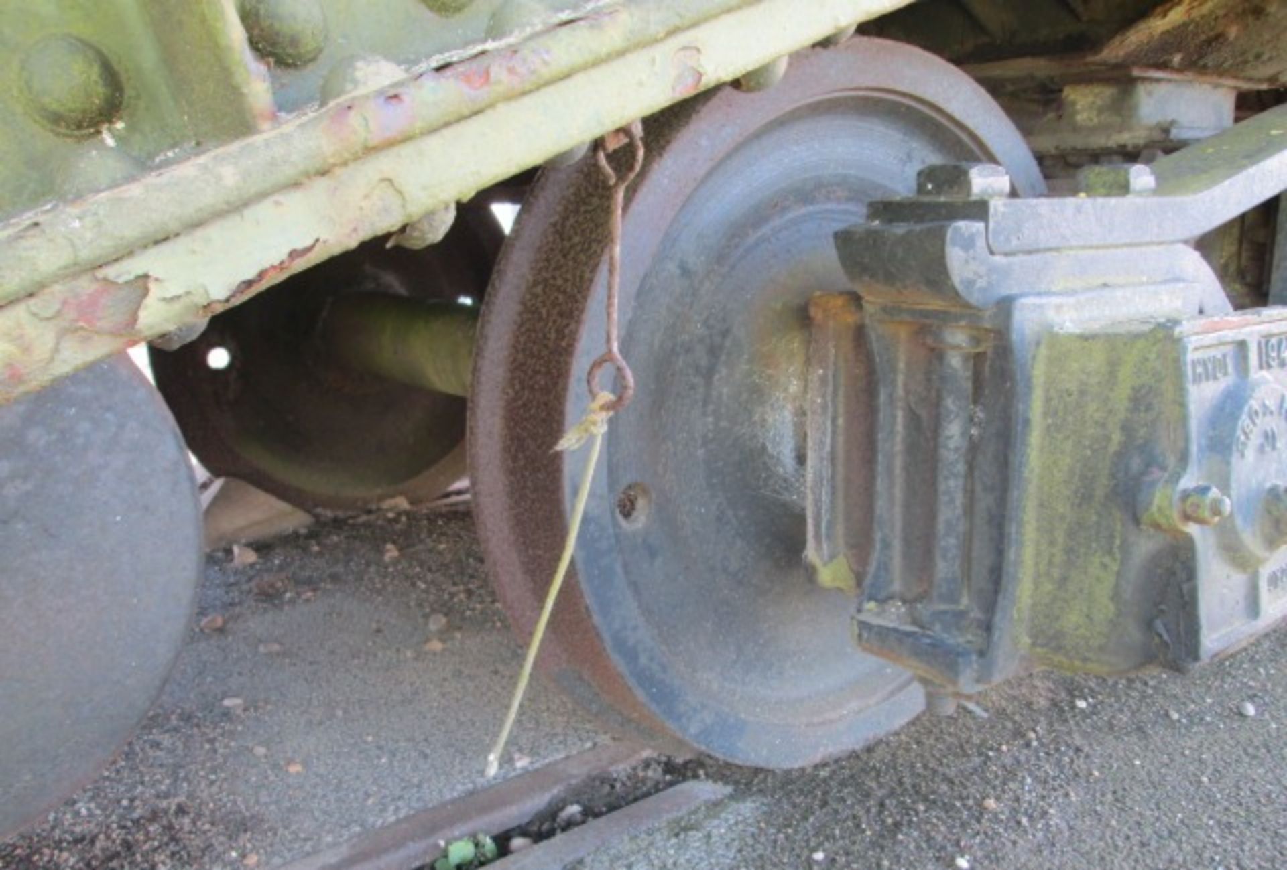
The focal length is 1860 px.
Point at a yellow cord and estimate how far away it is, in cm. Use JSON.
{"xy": [570, 548], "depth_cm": 195.7}
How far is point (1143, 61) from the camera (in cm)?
256.1
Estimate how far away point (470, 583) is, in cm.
348.5
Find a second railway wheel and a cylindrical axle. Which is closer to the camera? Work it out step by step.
Second railway wheel: pixel (707, 405), depth ≈ 231.4 cm
Cylindrical axle: pixel (404, 339), depth ≈ 297.9 cm
Compare the depths: 231.4 < 297.9
Closer to the camera: second railway wheel
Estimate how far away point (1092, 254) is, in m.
2.142
